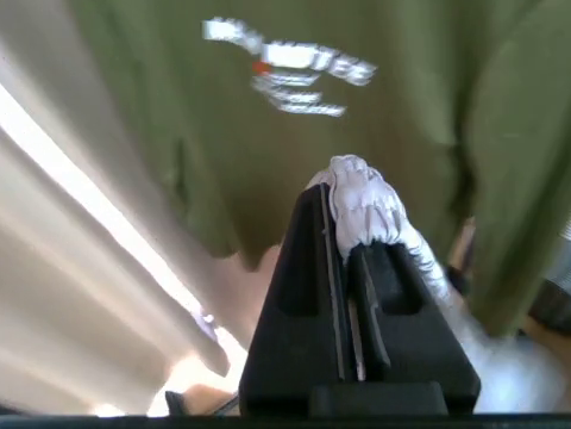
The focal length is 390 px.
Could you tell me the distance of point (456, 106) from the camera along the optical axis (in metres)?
0.280

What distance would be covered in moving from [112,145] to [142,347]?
518 mm

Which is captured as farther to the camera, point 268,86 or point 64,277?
point 64,277

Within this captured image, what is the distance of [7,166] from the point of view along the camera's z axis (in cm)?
44.5

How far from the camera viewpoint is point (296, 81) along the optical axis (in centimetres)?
34.2

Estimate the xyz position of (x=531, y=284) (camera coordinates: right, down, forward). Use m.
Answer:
(0.267, 0.076, 0.407)

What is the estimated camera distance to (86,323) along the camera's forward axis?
695 mm

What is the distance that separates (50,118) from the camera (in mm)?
423

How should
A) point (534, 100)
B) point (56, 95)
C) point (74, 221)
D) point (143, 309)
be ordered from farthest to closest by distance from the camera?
point (143, 309) > point (74, 221) > point (56, 95) > point (534, 100)

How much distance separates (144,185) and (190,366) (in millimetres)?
560

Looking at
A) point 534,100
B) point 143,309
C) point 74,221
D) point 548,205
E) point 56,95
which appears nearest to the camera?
point 534,100

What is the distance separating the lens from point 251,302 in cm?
89.0

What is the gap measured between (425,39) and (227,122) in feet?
0.749

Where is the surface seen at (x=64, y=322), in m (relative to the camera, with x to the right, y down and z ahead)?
(-0.368, 0.179, 0.657)

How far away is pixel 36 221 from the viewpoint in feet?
1.740

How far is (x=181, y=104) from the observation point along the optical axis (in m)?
0.413

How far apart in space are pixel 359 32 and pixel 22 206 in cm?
46.9

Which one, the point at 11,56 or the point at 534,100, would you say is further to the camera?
the point at 11,56

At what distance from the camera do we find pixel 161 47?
37.1 cm

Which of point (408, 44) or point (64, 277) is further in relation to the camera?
point (64, 277)

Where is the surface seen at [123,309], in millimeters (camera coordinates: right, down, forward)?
(-305, 177, 736)

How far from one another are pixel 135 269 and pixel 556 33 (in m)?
0.598

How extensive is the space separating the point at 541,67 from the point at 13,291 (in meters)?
0.673
